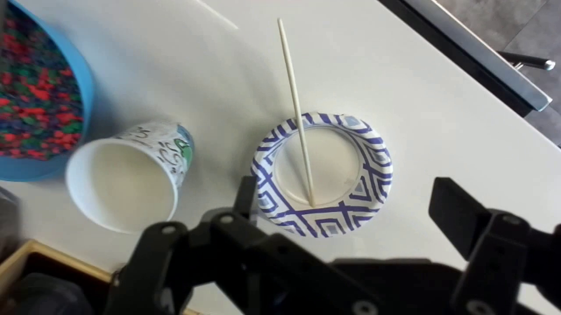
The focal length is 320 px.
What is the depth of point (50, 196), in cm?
40.8
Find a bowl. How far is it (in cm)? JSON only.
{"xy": [20, 169], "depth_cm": 32.8}
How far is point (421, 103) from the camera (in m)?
0.342
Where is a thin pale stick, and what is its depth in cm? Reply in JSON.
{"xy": [281, 27], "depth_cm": 31.0}
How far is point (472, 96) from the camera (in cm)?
33.7
